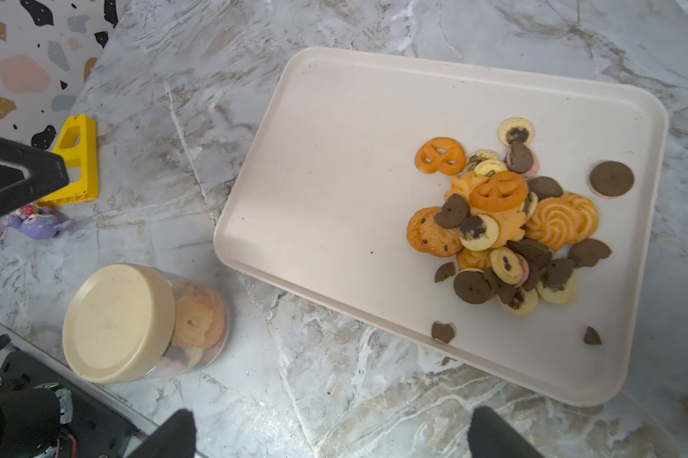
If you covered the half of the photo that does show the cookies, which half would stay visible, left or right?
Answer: left
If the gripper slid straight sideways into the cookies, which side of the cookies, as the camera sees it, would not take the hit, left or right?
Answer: right
